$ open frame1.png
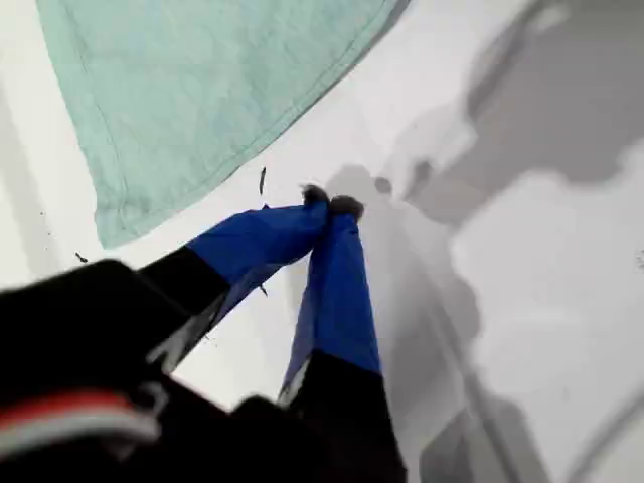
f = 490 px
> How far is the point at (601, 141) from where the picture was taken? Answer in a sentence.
From the lens, the point at (601, 141) is about 143 millimetres away.
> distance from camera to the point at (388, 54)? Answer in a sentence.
The point at (388, 54) has a depth from the camera of 175 millimetres.
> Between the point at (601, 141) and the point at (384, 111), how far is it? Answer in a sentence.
The distance separating the point at (384, 111) and the point at (601, 141) is roughly 70 millimetres.
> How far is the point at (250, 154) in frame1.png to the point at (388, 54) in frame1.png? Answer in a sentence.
As the crow flies, the point at (250, 154) in frame1.png to the point at (388, 54) in frame1.png is 73 millimetres.
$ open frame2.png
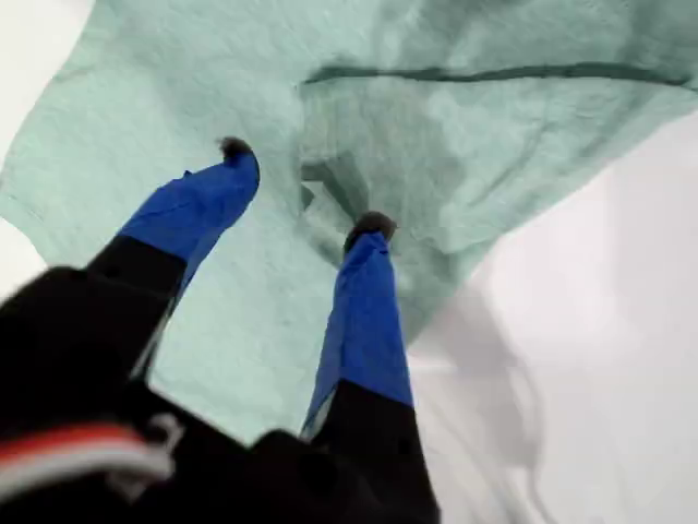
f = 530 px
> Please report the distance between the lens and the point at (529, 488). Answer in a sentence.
The distance from the camera to the point at (529, 488) is 290 millimetres.
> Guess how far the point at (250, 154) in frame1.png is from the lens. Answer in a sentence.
From the look of it, the point at (250, 154) in frame1.png is 215 millimetres from the camera.
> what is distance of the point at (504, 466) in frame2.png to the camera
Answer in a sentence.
The point at (504, 466) in frame2.png sits 292 millimetres from the camera.
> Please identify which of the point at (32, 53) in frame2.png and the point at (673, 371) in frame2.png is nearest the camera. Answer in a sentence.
Between the point at (32, 53) in frame2.png and the point at (673, 371) in frame2.png, the one closer to the camera is the point at (673, 371) in frame2.png.
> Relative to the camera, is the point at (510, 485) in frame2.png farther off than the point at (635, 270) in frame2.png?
Yes.
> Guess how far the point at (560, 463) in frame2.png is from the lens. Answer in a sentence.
In camera coordinates, the point at (560, 463) in frame2.png has a depth of 278 millimetres.
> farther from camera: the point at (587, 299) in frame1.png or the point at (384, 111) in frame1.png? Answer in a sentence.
Measured from the camera, the farther of the point at (587, 299) in frame1.png and the point at (384, 111) in frame1.png is the point at (384, 111) in frame1.png.
